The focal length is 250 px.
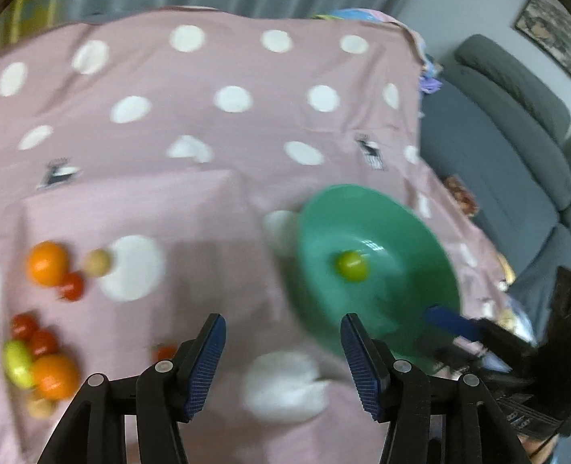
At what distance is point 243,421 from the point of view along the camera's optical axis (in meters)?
0.155

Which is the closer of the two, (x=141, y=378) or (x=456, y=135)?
(x=141, y=378)

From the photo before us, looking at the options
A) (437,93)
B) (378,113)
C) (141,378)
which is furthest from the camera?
(437,93)

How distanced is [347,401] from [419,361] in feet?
0.239

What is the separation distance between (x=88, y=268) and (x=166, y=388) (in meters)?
0.191

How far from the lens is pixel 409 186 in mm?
545

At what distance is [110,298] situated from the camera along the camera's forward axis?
185 millimetres

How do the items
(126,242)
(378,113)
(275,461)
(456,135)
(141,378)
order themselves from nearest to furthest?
(141,378) → (275,461) → (126,242) → (378,113) → (456,135)

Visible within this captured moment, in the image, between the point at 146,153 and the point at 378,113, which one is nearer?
the point at 146,153

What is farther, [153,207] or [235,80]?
[235,80]

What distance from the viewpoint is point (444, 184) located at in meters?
0.578

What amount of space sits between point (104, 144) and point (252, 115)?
277 millimetres

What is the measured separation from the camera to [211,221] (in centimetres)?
25.9

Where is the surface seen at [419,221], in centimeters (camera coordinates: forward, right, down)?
(28.8, 17.4, -1.7)

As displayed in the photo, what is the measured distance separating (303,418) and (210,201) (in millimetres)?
239

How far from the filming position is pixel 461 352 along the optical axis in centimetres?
11.6

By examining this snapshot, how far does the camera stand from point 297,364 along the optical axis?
7.05 inches

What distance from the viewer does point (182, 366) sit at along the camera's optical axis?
7.1 centimetres

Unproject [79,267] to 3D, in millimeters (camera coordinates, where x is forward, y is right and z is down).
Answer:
(186, -210, 30)

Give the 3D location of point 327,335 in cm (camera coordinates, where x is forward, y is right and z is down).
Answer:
(18.4, 3.4, 8.3)

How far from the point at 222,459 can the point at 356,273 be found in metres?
0.232

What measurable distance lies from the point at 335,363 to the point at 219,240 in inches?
6.49

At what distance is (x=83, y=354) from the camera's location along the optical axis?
0.143 metres
